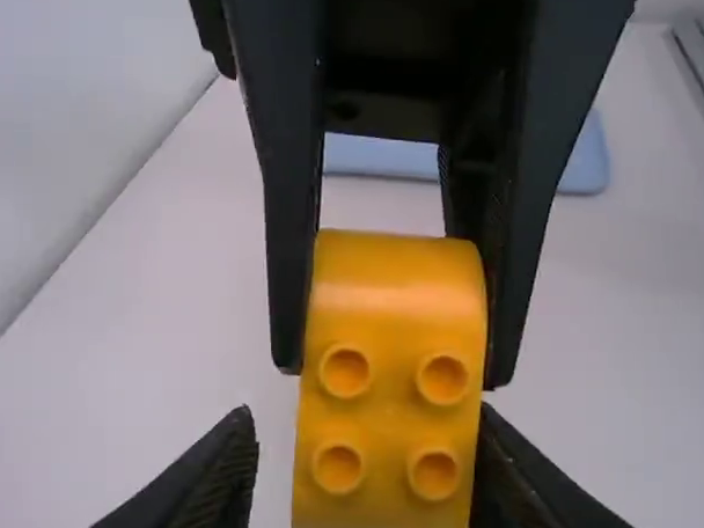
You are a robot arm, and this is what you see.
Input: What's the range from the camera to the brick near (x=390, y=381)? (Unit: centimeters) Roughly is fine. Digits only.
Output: 8
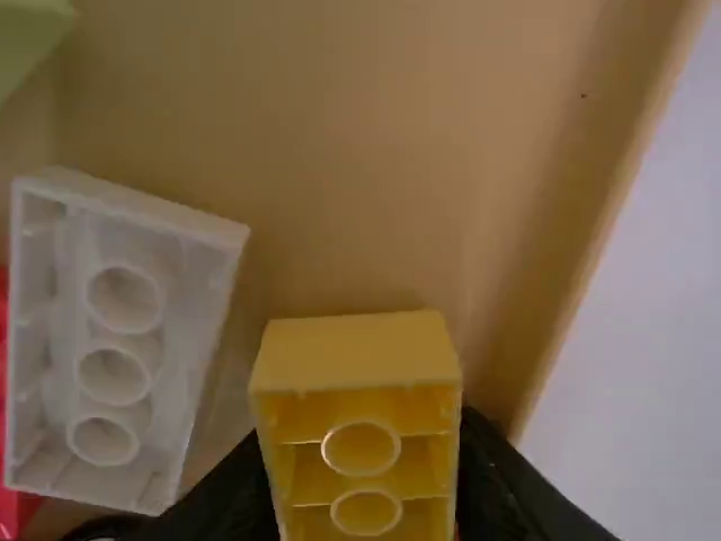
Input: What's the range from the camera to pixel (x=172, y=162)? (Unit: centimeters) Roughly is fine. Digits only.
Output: 7
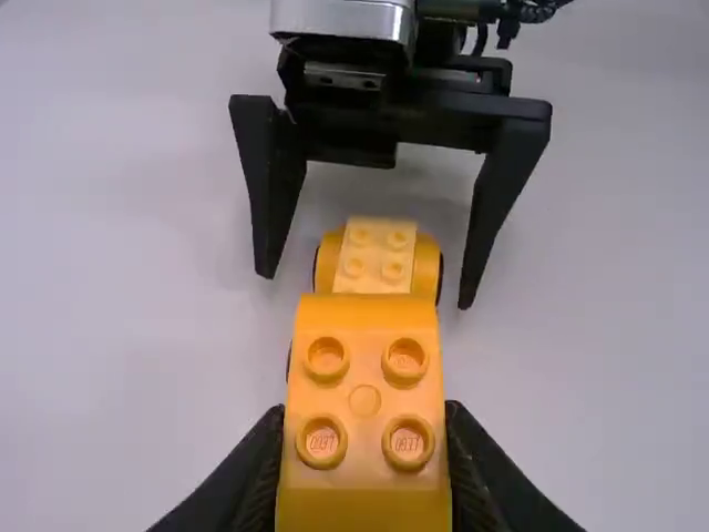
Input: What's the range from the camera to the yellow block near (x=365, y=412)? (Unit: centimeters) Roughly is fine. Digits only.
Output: 9
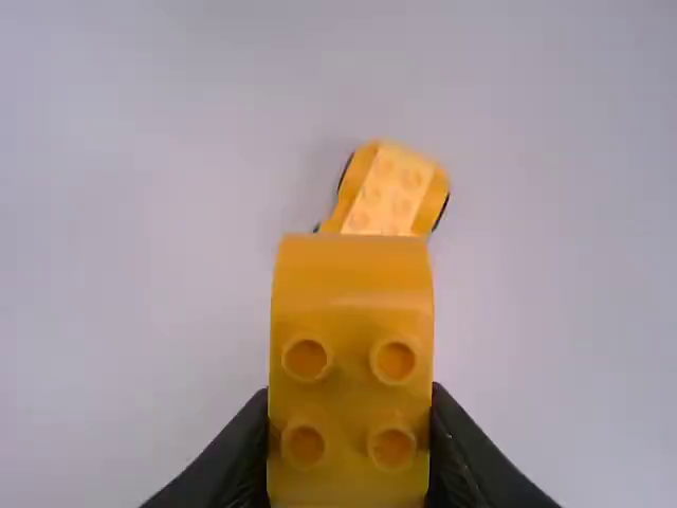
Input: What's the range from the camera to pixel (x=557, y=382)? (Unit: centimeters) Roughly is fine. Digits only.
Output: 23
